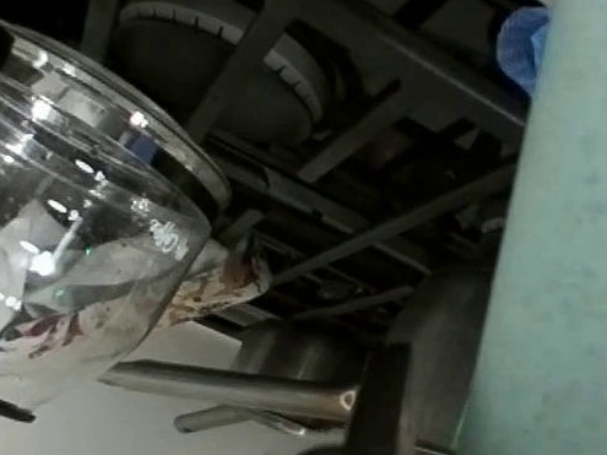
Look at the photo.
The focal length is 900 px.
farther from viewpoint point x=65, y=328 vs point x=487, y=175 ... Point x=65, y=328
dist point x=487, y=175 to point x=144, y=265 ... 0.163 m
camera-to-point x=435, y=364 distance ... 0.383 m
